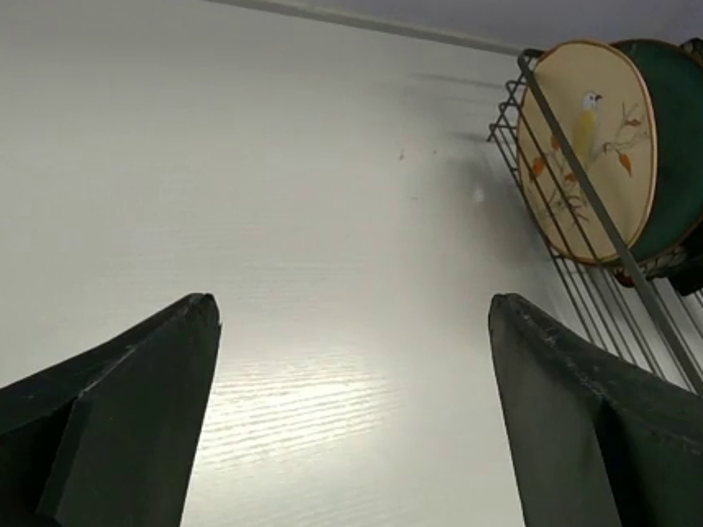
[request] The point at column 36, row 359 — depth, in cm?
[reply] 38.3
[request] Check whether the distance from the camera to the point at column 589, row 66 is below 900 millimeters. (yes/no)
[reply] Yes
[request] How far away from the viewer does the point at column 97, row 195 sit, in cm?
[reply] 45.9
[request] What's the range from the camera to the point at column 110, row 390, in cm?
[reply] 9.3
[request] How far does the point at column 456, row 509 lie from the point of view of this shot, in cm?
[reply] 44.2
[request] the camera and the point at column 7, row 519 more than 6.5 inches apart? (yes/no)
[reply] No
